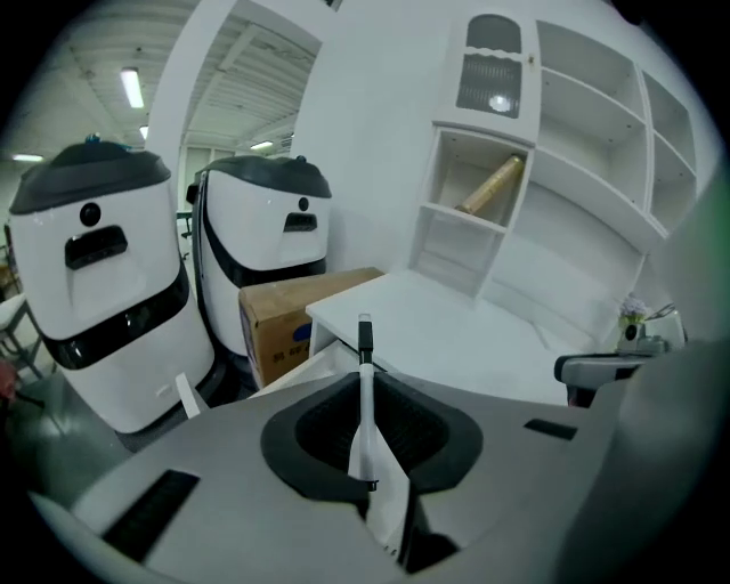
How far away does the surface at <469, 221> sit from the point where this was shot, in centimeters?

About 43.9 cm

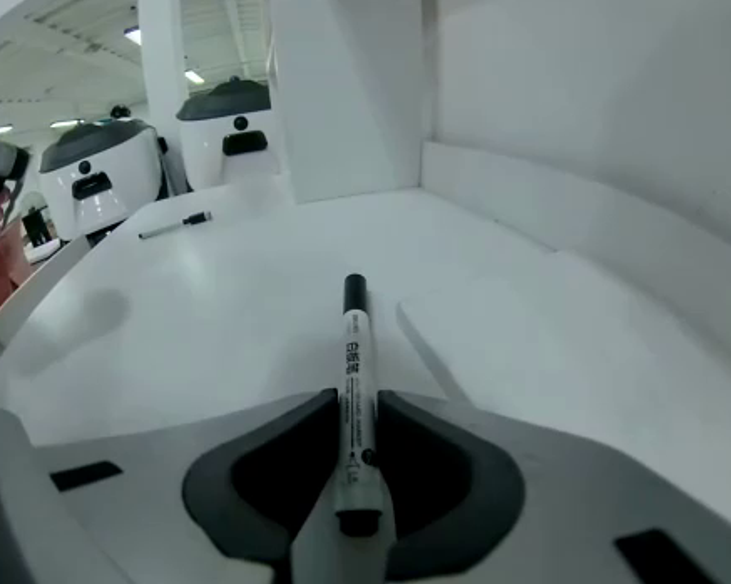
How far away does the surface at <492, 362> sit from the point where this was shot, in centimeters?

About 12.7 cm

